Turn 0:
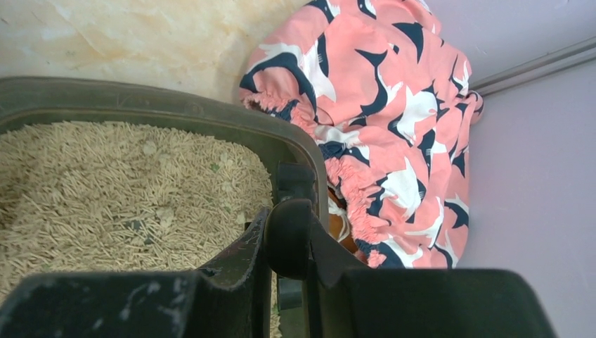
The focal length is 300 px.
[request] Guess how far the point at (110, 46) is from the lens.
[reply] Approx. 26.5 centimeters
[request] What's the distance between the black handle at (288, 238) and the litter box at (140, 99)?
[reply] Approx. 12.0 centimeters
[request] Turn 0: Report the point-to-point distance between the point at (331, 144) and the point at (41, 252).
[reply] Approx. 24.8 centimeters
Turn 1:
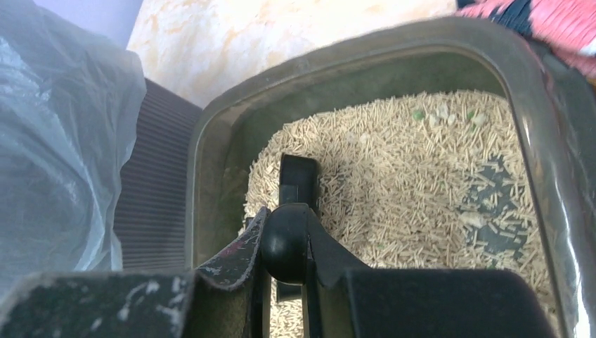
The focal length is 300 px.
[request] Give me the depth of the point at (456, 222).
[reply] Approx. 20.0 centimeters
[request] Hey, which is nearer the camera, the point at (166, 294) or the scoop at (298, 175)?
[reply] The point at (166, 294)
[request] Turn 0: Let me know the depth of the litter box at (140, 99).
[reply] Approx. 16.4 centimeters
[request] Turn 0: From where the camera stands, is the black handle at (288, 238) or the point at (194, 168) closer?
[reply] The black handle at (288, 238)
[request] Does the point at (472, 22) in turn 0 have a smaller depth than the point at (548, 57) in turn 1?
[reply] Nope
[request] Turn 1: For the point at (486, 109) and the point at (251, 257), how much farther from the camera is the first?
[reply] Approx. 11.4 centimeters
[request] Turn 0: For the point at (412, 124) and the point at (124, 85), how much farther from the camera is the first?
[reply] Approx. 24.3 centimeters
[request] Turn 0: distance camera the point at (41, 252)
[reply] Approx. 19.9 centimeters
